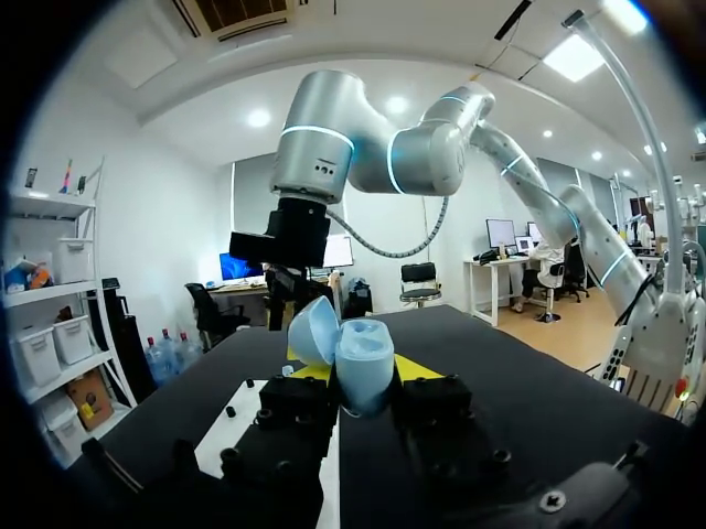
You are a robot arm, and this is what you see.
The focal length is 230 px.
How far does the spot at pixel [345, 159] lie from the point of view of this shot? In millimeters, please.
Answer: 256 mm
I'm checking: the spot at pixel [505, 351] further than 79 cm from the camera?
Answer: no
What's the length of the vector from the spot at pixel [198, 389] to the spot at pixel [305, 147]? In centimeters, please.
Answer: 40.2 cm
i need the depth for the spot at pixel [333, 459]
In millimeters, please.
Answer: 164 mm
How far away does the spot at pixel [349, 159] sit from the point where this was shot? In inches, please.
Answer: 10.3 in
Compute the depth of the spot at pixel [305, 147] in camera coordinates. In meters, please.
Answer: 0.226 m
